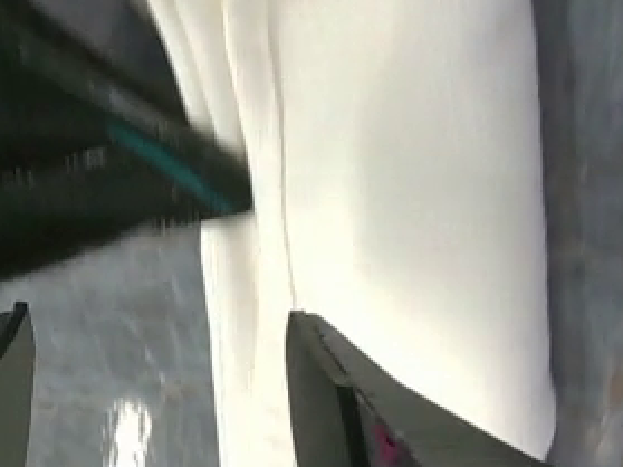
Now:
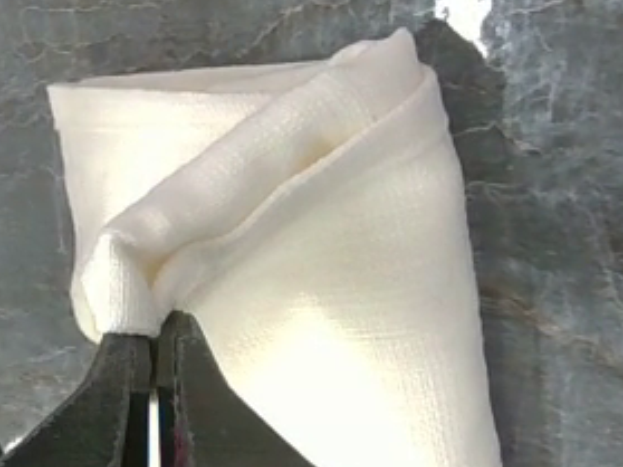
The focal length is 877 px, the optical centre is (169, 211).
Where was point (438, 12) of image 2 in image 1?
out of view
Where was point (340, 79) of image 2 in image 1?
out of view
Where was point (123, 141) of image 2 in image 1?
out of view
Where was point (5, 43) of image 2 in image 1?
out of view
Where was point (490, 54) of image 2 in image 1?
out of view
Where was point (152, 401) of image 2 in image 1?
on the gripper
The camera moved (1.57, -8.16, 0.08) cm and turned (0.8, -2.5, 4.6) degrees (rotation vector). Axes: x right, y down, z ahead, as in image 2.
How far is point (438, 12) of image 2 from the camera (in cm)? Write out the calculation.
Same point in image 1: out of view, so can't triangulate
Estimated depth ≈ 15.8 cm
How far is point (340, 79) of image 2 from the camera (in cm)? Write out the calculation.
Same point in image 1: out of view, so can't triangulate
Estimated depth ≈ 14.9 cm
